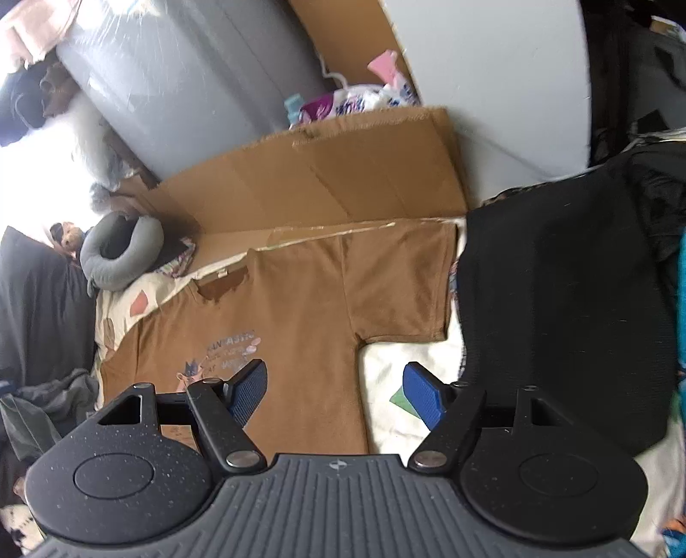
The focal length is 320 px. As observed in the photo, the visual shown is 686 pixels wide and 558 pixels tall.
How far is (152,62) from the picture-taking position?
44.3cm

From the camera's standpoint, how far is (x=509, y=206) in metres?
0.353

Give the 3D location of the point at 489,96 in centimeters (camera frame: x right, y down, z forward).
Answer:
(19.9, -25.5, 32.7)

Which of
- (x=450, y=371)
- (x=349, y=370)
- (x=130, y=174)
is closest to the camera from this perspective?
(x=450, y=371)

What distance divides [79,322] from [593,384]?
1149mm

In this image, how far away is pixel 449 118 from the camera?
353mm

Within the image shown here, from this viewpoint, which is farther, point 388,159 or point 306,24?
point 306,24

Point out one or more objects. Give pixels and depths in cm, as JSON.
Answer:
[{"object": "black garment", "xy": [558, 309], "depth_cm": 25.8}]

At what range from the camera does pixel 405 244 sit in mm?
492

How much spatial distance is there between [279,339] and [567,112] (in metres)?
0.562

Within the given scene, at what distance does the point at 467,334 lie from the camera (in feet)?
0.974

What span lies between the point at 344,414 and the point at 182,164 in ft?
2.302

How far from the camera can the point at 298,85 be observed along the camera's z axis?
611 mm

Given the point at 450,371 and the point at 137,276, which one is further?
the point at 137,276

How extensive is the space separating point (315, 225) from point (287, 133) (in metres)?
0.224

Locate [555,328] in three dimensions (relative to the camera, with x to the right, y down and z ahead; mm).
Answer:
(210, 36, 254)

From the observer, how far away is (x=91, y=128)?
23.33 inches

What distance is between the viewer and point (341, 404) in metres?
0.403
